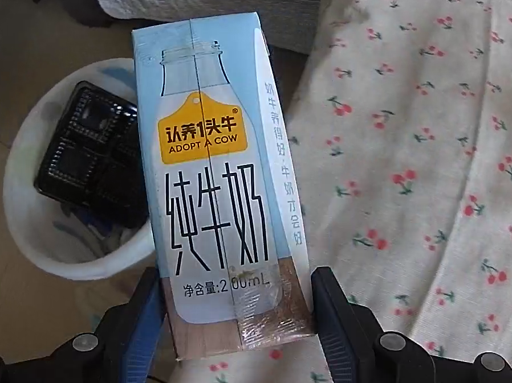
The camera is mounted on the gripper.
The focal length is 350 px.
**In image coordinates, must the cherry-print cloth at (464, 105) move up or down to reach the light-blue milk carton at (220, 173)?**
Down

**To be at the light-blue milk carton at (220, 173), must the cherry-print cloth at (464, 105) go farther from the camera or closer to it?**
Closer

**If the robot picked up the light-blue milk carton at (220, 173), which horizontal direction would it need to carry it to reach the cherry-print cloth at (464, 105)?**
Right

**Is the width of the light-blue milk carton at (220, 173) larger than 70 mm? Reply YES or NO.**
NO

